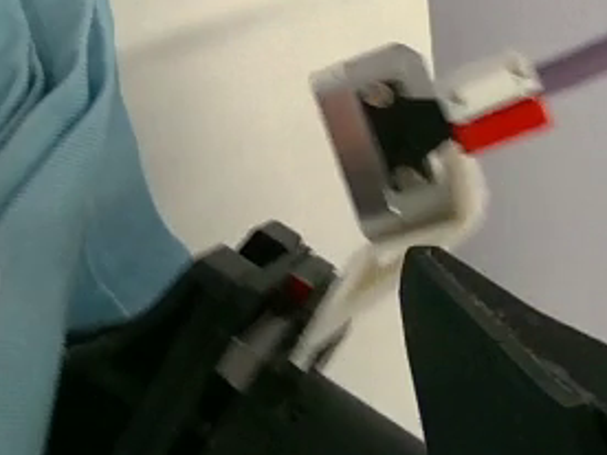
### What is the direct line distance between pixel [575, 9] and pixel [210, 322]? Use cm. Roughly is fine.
Approximately 42 centimetres.

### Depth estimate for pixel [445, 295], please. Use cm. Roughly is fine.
Approximately 13 centimetres.

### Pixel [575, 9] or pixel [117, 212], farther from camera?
Pixel [575, 9].

